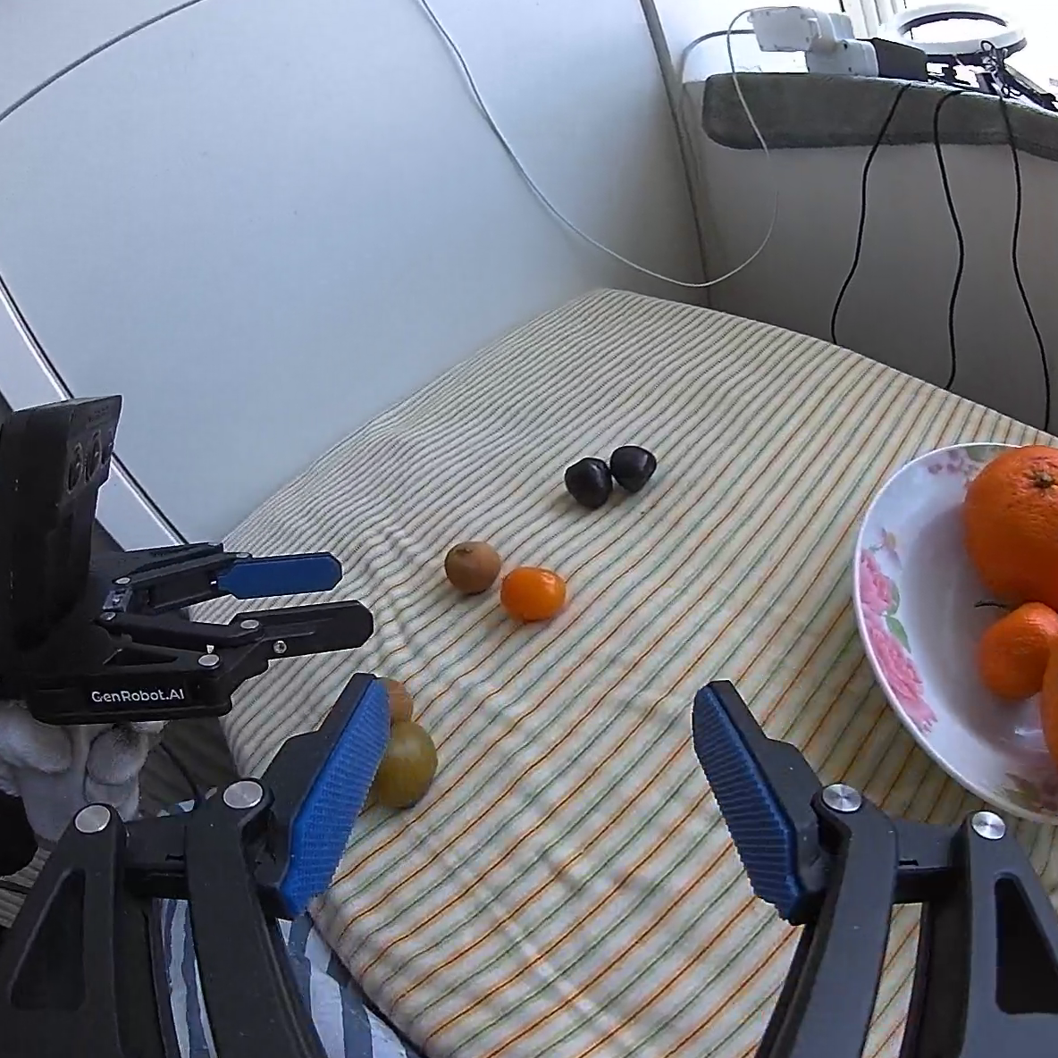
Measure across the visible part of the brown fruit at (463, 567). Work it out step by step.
Physical span ≈ 2.8 cm
Edges: (444, 567), (500, 567)
Span in the image = 500 - 444 = 56 px
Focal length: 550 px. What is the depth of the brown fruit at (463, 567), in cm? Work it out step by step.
Depth = focal length × physical span / span in the image = 550 × 2.8 / 56 = 27.5 cm
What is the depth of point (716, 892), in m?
0.15
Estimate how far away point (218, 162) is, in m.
0.27
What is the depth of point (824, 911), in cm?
5.0
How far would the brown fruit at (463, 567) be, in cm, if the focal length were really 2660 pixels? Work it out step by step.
Depth = focal length × physical span / span in the image = 2660 × 2.8 / 56 = 133.0 cm
